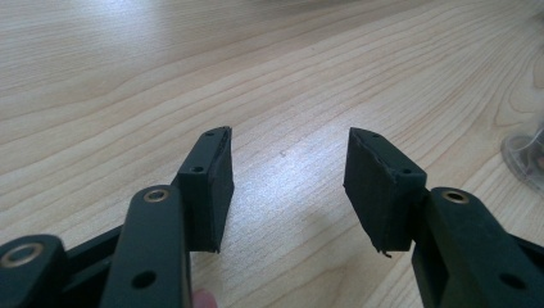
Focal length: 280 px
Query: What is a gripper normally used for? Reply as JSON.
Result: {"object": "gripper", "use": "grasping and holding objects"}
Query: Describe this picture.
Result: A black two-fingered gripper is open above a light wood-grain surface, with part of a clear object at the right edge.
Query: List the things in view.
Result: Two black gripper fingers, a light wood-grain surface, a clear object at the right edge and a bit of pinkish something at the bottom.
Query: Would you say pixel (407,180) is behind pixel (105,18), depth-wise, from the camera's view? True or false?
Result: false
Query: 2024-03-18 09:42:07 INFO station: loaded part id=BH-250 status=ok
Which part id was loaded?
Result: BH-250
